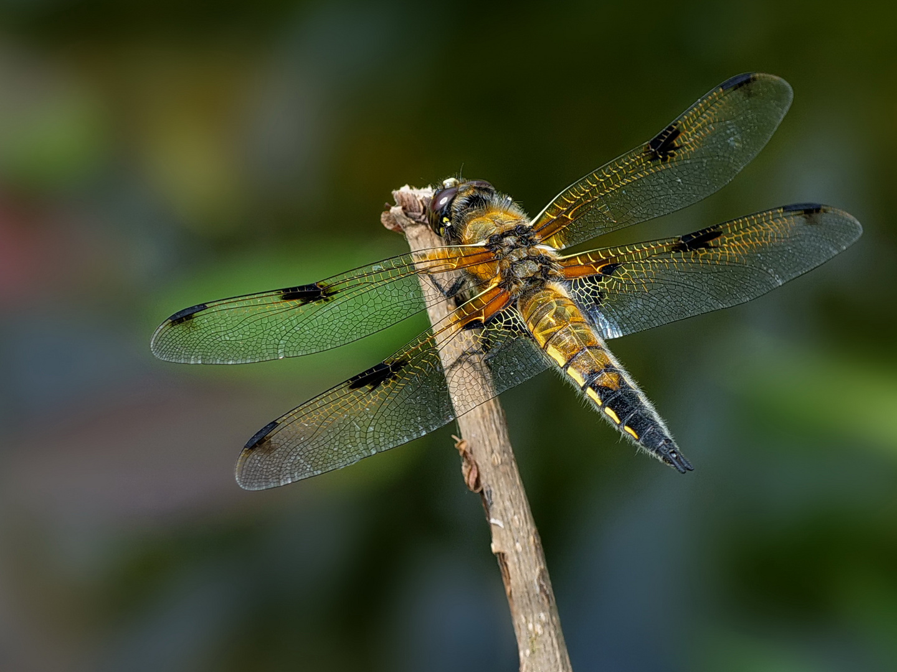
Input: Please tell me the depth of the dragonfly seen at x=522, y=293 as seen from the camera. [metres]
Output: Approx. 0.093 m.
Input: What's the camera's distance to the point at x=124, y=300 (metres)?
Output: Approx. 0.127 m.
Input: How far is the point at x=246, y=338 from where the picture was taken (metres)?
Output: Approx. 0.088 m.
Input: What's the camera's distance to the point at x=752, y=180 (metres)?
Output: Approx. 0.129 m.
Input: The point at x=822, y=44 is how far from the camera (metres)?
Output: Approx. 0.131 m.
